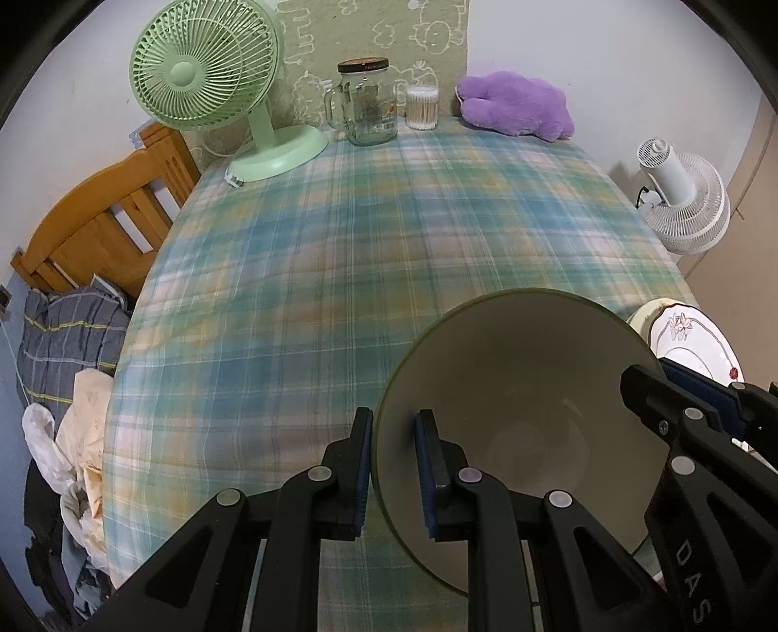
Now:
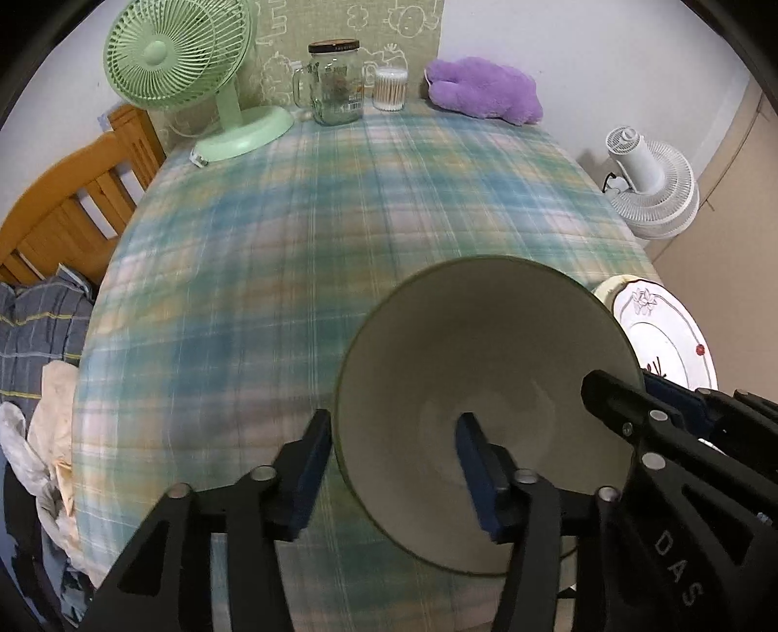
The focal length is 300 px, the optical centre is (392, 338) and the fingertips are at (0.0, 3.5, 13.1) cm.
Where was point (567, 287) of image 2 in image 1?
[603, 318]
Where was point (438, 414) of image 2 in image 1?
[476, 446]
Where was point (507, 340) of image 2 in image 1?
[547, 376]
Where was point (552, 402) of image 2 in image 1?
[583, 438]
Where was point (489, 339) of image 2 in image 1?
[529, 375]
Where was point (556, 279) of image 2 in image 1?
[592, 311]
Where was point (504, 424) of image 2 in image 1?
[539, 458]
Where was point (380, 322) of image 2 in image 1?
[423, 351]
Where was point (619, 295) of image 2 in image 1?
[656, 321]
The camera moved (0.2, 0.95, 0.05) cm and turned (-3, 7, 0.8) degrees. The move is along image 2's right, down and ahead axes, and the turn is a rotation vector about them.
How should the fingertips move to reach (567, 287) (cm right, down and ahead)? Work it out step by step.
Match in image 1: (603, 318)
Lens distortion: too large to triangulate
Depth ≈ 11.6 cm
Right of the camera ≈ 7.8 cm
Down from the camera ≈ -2.3 cm
Offset = (right, down, depth) - fingertips = (7.8, -2.3, 11.6) - (0.0, 3.5, 13.1) = (7.8, -5.8, -1.5) cm
Between the fingers? no
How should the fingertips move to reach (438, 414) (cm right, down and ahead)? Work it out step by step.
Match in image 1: (476, 446)
Lens distortion: too large to triangulate
Depth ≈ 13.8 cm
Right of the camera = (x - centre x) * depth / focal length = (438 - 392) * 13.8 / 300 = 2.1 cm
Down from the camera = (y - centre y) * depth / focal length = (414 - 338) * 13.8 / 300 = 3.5 cm
Offset = (right, down, depth) - fingertips = (2.1, 3.5, 13.8) - (0.0, 3.5, 13.1) = (2.1, 0.0, 0.7) cm
Between the fingers? maybe
